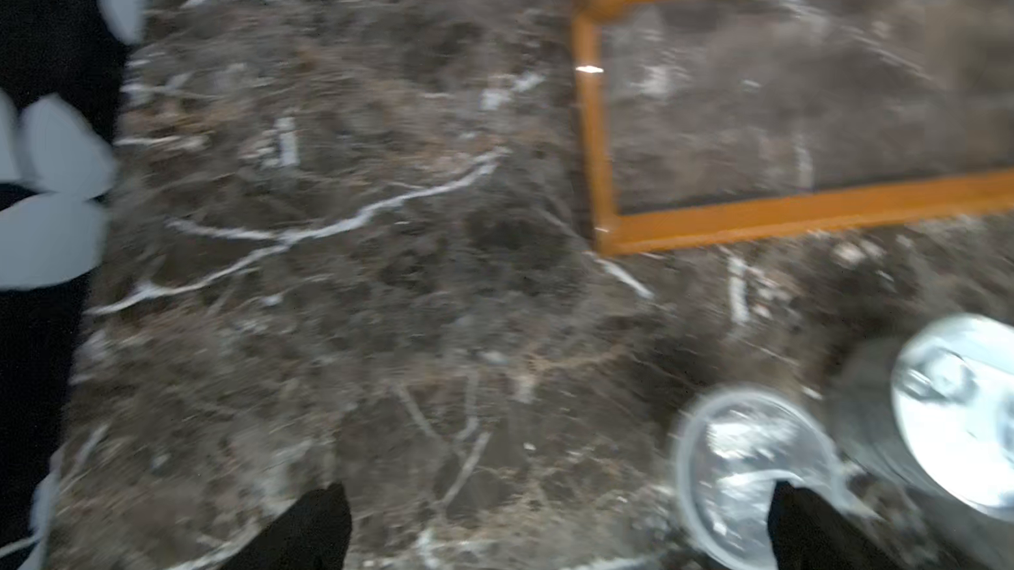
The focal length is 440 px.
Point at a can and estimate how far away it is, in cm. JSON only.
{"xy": [959, 407], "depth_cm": 18.7}
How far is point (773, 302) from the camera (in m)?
0.261
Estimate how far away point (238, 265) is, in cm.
29.1
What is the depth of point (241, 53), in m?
0.337
